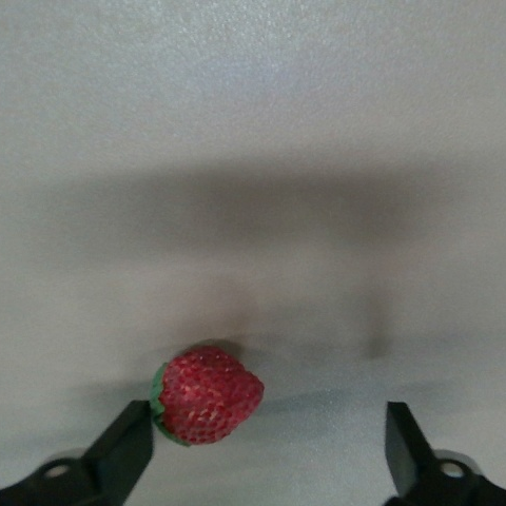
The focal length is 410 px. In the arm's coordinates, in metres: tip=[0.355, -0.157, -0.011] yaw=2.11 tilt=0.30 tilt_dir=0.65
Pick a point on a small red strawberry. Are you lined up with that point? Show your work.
Small red strawberry: at (203, 392)
Spot straight below the gripper: (269, 412)
Offset right in the image ~ -0.020 m
Offset up in the image ~ 0.029 m
Image right, in the arm's axes = (cos(yaw), sin(yaw)) = (cos(2.11), sin(2.11)) = (-0.513, 0.858)
Image up, in the arm's axes = (-sin(yaw), cos(yaw)) = (-0.858, -0.513)
Move = offset right * image right + offset up * image up = -0.020 * (-0.513, 0.858) + 0.029 * (-0.858, -0.513) = (-0.015, -0.032) m
Target = tip + move = (0.355, -0.157) + (-0.015, -0.032) = (0.340, -0.189) m
Distance to move = sqrt((-0.015)**2 + (-0.032)**2) = 0.035 m
Lined up (within 0.02 m)? 0.035 >= 0.02, so no
